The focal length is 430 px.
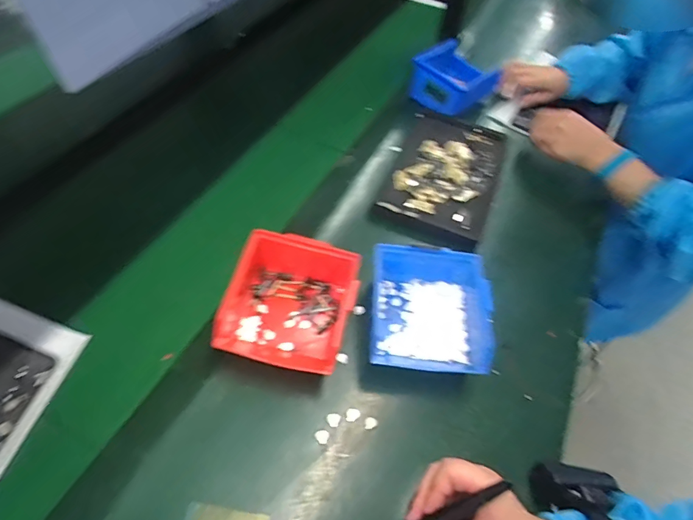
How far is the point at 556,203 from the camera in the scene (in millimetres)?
617

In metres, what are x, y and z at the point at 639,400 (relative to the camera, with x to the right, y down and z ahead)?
(0.777, 0.373, 1.145)

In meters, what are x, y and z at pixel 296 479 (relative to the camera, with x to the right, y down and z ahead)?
(-0.046, 0.203, 0.400)

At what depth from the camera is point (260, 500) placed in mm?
388

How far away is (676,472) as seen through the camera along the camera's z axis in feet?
3.44

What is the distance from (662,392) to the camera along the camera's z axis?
113.3 centimetres

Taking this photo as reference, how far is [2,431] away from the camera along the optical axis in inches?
15.74

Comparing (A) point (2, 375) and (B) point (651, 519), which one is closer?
(B) point (651, 519)

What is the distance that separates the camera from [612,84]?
27.09 inches

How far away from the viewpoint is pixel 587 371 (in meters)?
1.18

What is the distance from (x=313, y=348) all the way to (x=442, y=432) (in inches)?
6.25

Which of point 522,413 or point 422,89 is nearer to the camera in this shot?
point 522,413

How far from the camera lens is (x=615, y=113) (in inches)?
28.03

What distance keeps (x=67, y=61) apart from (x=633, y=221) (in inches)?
29.57

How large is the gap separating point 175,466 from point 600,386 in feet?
3.77

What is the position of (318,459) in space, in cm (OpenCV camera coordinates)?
(-2.6, 18.9, 41.1)

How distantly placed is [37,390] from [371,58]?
649mm

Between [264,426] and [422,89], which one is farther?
[422,89]

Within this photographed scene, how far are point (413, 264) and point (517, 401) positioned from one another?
184 millimetres

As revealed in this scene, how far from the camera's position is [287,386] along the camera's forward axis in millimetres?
451

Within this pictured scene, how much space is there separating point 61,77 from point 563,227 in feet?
2.27

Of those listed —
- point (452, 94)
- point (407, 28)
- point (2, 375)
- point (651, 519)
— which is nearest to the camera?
point (651, 519)

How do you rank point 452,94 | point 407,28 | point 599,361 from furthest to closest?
point 599,361
point 407,28
point 452,94
